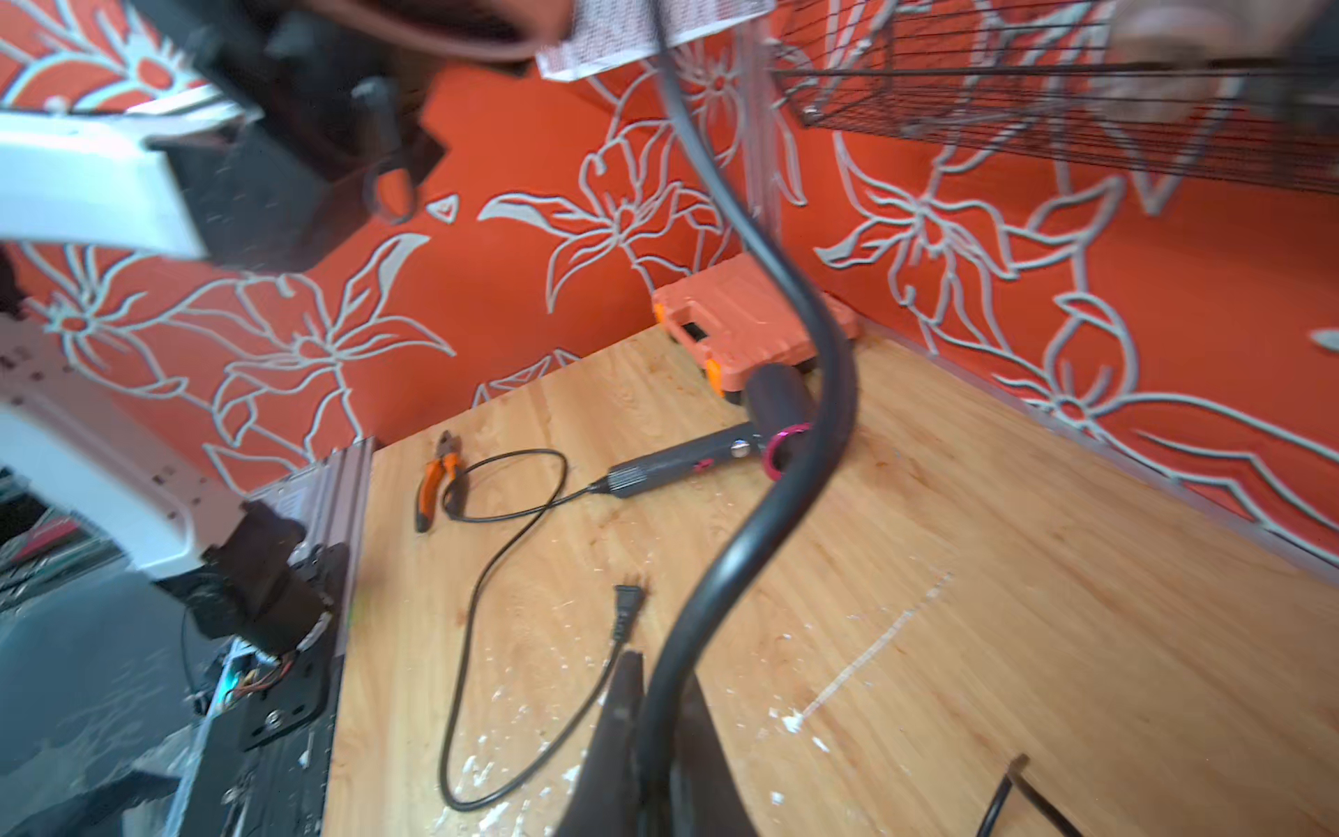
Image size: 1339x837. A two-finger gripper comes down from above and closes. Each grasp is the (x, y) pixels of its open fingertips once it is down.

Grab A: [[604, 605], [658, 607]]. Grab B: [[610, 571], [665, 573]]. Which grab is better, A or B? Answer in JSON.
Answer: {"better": "A", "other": "misses"}

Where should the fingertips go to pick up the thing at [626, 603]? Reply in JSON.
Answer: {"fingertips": [[600, 611], [659, 613]]}

